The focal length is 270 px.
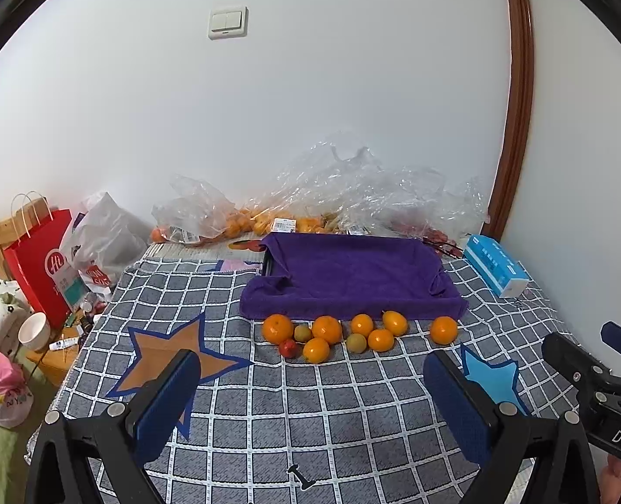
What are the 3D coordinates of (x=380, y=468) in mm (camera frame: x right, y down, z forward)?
(71, 215, 197)

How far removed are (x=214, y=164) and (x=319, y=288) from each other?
0.403m

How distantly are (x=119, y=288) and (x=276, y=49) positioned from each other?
1.956 feet

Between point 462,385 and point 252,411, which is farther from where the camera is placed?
point 252,411

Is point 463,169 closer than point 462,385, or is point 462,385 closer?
point 462,385

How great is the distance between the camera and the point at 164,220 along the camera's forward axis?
0.424 metres

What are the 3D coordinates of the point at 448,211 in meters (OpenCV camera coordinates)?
(0.358, -0.110, 0.627)

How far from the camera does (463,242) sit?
25.34 inches

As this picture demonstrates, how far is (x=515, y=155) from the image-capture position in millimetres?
585

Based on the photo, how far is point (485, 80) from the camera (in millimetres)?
516

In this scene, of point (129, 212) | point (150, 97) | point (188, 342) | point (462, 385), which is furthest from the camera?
point (129, 212)

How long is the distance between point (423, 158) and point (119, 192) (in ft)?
2.706

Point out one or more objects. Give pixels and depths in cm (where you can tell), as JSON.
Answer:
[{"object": "small greenish fruit", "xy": [303, 333], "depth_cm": 34.2}, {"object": "white cup", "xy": [35, 331]}, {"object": "big orange", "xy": [277, 329], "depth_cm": 33.2}, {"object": "orange star", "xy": [165, 356]}, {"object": "checked cloth", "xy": [317, 417], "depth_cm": 24.4}, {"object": "purple towel", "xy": [352, 274], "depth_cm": 48.6}]

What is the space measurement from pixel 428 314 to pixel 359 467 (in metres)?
0.261

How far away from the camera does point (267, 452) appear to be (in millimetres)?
209

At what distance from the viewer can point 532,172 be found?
544 mm

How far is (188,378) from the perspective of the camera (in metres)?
0.088

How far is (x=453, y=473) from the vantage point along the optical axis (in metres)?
0.180
